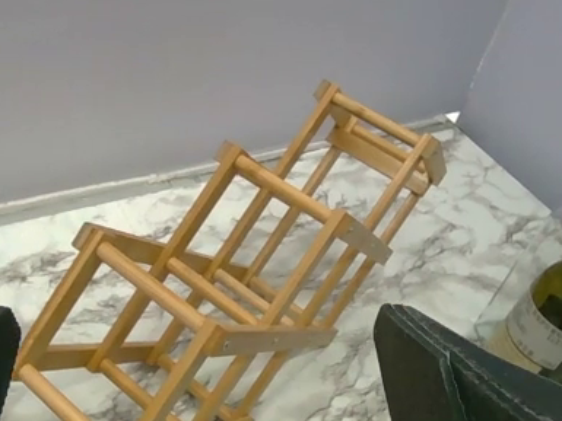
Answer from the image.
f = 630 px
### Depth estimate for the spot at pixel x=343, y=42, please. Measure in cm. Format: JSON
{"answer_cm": 87.7}

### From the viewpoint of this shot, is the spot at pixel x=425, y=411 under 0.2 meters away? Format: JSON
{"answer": true}

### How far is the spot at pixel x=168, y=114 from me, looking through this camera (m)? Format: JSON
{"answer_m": 0.801}

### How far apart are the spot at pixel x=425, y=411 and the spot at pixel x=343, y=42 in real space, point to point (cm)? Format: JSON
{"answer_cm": 80.6}

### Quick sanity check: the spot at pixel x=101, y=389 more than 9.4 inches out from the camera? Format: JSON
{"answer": true}

